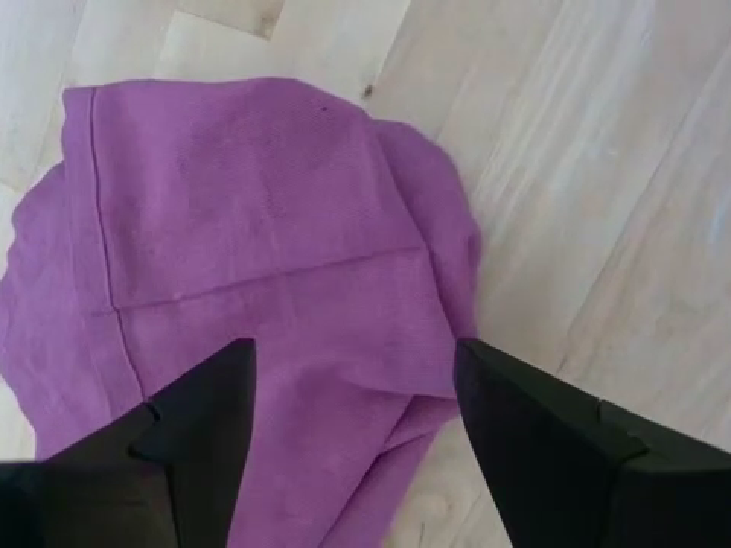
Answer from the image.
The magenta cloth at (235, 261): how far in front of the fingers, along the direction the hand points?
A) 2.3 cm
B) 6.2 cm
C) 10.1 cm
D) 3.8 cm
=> B
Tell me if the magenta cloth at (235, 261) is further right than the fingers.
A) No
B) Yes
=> A
